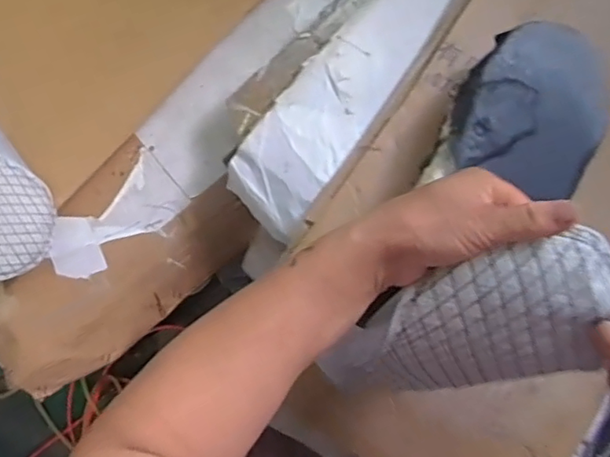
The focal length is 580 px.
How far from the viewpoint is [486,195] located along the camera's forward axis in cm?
36.6

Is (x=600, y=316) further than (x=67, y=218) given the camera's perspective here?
No

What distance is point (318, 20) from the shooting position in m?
0.785

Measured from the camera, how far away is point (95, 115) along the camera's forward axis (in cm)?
78.9

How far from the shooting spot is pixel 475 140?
1.994 ft

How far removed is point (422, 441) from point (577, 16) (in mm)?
562

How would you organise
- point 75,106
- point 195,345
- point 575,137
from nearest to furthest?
1. point 195,345
2. point 575,137
3. point 75,106

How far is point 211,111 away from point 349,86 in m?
0.198

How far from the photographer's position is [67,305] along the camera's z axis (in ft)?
2.471

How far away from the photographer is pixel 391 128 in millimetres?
696

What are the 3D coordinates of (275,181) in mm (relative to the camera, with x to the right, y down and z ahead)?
(-36, -57, 705)

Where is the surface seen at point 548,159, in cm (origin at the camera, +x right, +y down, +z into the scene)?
(25.2, -7.2, 61.4)

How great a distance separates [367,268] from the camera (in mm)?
361

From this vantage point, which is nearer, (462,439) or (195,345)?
(195,345)

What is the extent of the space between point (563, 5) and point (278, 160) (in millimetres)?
423

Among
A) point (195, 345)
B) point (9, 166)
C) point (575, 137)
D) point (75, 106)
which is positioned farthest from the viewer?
point (75, 106)

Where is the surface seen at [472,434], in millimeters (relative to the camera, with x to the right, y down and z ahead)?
(179, 221, 629)

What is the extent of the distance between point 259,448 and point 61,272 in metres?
0.361

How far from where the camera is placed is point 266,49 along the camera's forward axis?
83.3cm

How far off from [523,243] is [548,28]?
39.2 centimetres

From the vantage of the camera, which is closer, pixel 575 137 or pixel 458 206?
pixel 458 206

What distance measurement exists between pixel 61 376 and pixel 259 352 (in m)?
0.537

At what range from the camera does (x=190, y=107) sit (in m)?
0.798
